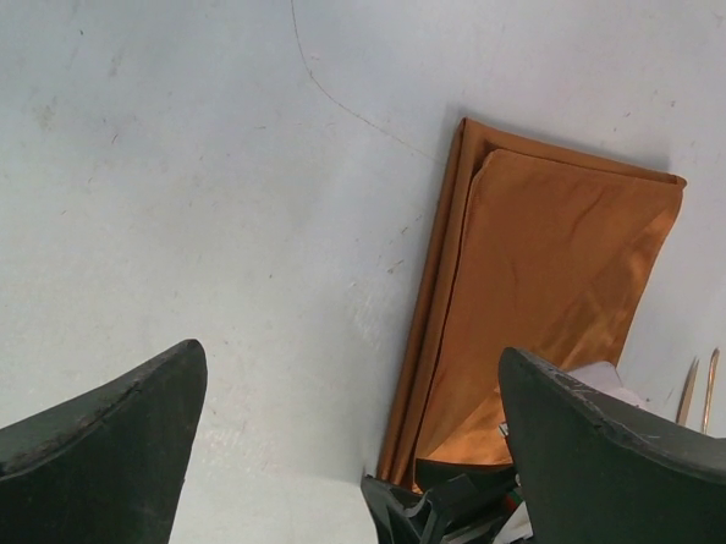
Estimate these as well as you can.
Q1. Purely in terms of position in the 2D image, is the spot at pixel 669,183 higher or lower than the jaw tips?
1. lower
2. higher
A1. 2

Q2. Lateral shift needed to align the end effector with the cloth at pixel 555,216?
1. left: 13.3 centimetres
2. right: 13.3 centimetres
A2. 2

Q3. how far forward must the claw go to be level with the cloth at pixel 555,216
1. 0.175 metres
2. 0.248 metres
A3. 1

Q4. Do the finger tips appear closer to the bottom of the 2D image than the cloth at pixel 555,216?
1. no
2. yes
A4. 2

